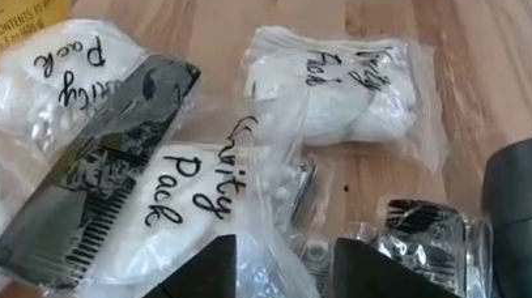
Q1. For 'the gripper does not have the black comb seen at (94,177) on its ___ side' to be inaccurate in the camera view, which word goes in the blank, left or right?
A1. left

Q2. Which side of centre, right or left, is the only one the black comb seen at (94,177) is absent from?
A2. right

